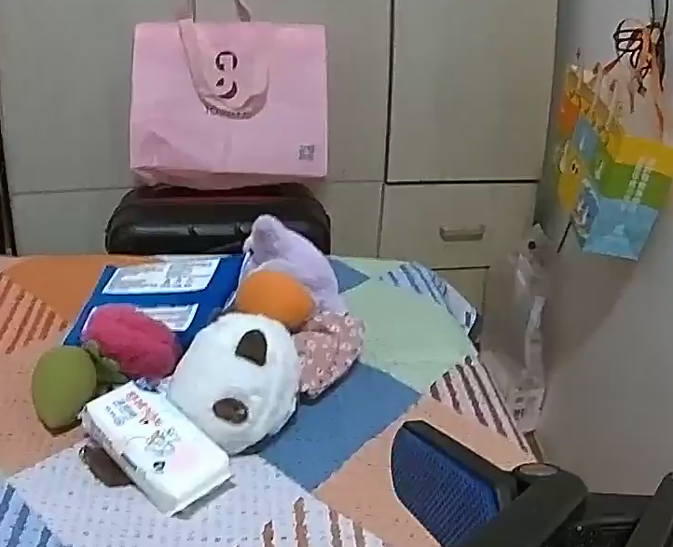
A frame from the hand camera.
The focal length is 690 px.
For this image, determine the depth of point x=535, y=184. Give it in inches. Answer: The camera is 55.9 inches from point x=535, y=184.
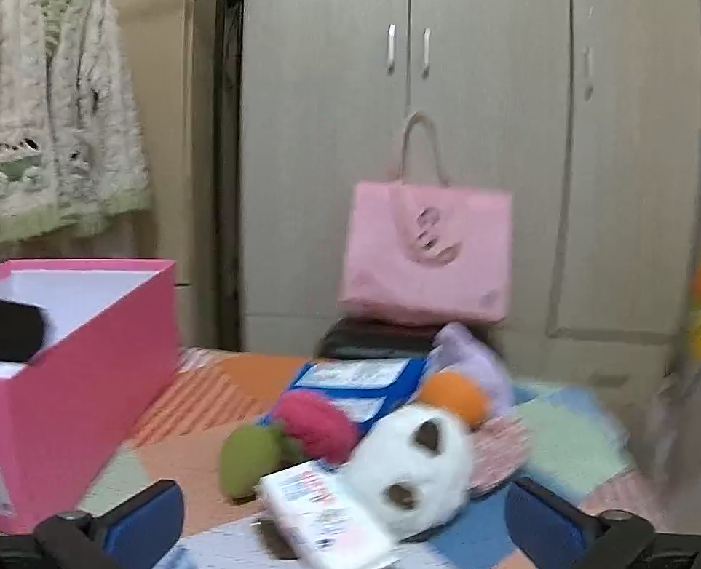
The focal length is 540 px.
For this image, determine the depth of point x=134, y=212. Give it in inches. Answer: The camera is 51.9 inches from point x=134, y=212.
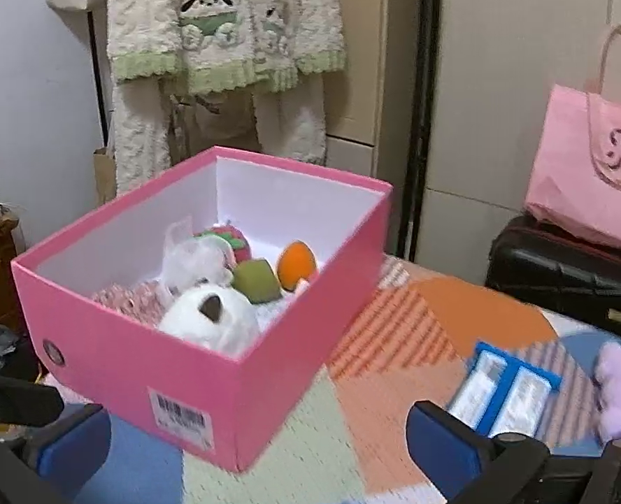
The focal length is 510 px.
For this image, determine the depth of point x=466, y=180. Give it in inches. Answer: The camera is 45.0 inches from point x=466, y=180.
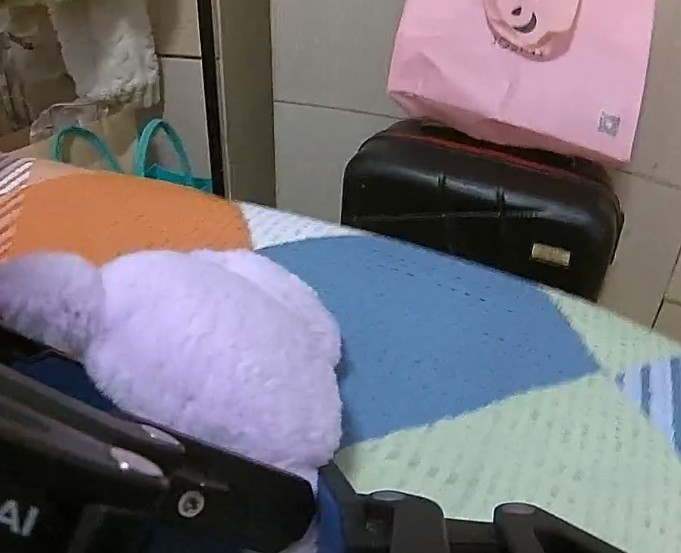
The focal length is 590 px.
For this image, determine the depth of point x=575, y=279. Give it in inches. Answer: The camera is 26.8 inches from point x=575, y=279.
